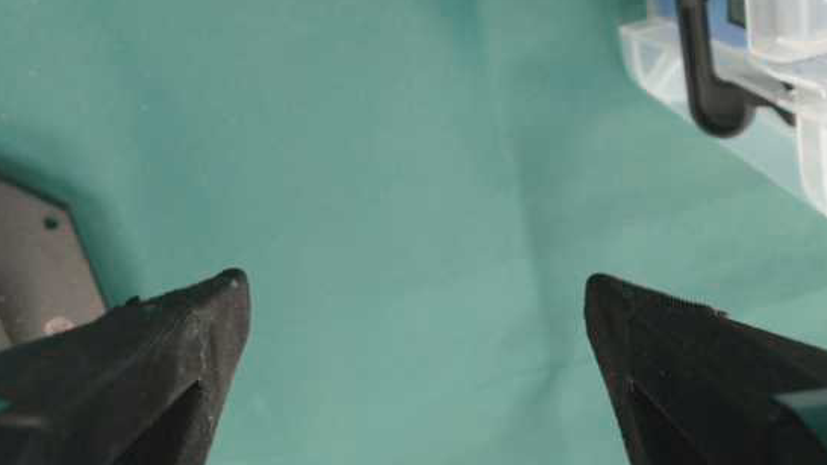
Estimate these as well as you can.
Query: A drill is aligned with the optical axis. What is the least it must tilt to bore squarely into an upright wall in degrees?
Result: Approximately 65°.
